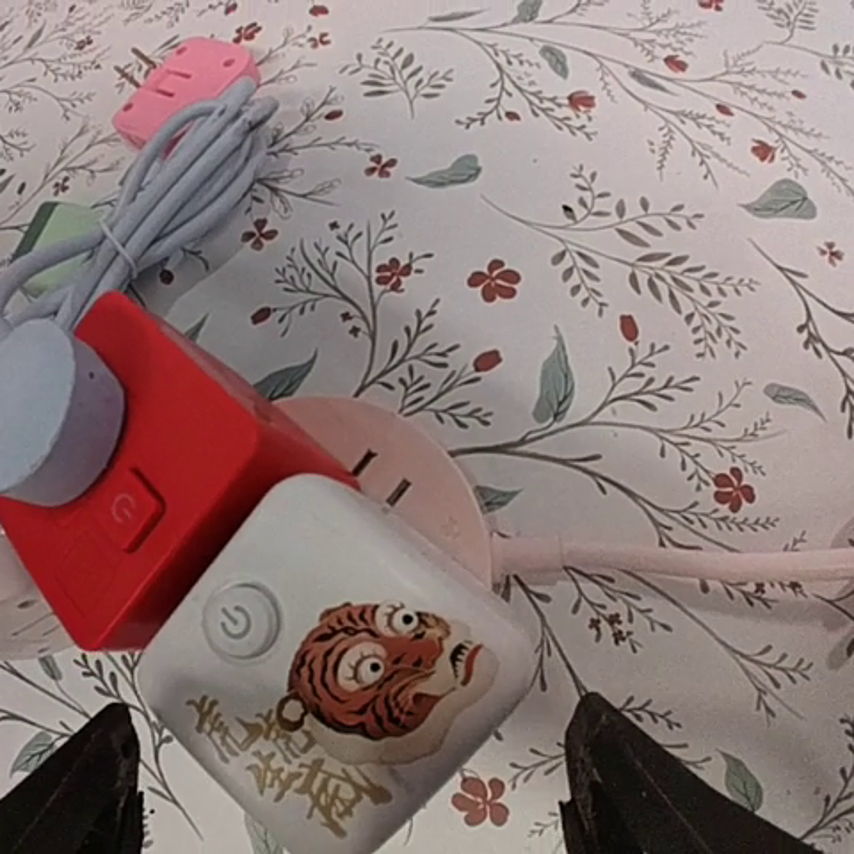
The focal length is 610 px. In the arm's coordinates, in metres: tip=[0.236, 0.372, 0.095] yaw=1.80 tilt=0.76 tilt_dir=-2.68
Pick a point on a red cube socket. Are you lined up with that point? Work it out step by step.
Red cube socket: pixel (114, 559)
Where the gripper would land if lowered straight down: (351, 737)
Offset right in the picture ≈ -0.045 m
Offset up in the picture ≈ 0.031 m
Picture right, in the arm's axes = (cos(yaw), sin(yaw)) = (cos(1.80), sin(1.80)) = (-0.227, 0.974)
Picture up, in the arm's axes = (-sin(yaw), cos(yaw)) = (-0.974, -0.227)
Move = offset right · picture right + offset up · picture up = -0.045 · (-0.227, 0.974) + 0.031 · (-0.974, -0.227) = (-0.020, -0.051) m
Target = tip + move = (0.236, 0.372) + (-0.020, -0.051) = (0.216, 0.321) m
Length of the move = √((-0.020)² + (-0.051)²) = 0.055 m
Lined up (within 0.02 m)? 0.055 ≥ 0.02, so no
